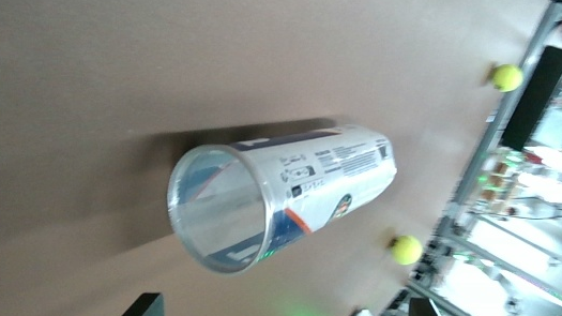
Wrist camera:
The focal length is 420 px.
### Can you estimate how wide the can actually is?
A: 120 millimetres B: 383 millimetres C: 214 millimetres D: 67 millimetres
D

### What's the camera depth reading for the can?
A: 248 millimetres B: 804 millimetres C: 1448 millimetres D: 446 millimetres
A

